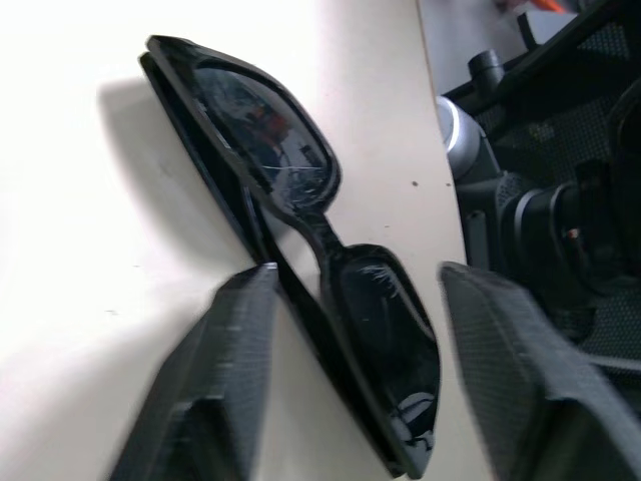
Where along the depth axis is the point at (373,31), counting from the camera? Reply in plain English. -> The range from the camera to the point at (373,31) is 177 millimetres.
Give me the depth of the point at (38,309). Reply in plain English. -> The camera is separated from the point at (38,309) by 91 millimetres.
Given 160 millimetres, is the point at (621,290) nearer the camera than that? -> No
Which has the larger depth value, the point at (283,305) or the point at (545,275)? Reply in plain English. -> Out of the point at (283,305) and the point at (545,275), the one further from the camera is the point at (545,275).
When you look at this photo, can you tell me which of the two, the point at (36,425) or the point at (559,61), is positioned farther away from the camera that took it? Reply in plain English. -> Seen from the camera, of the point at (36,425) and the point at (559,61) the further one is the point at (559,61).
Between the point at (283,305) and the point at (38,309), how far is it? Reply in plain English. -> In the real scene, the point at (38,309) and the point at (283,305) are separated by 63 millimetres, point to point.
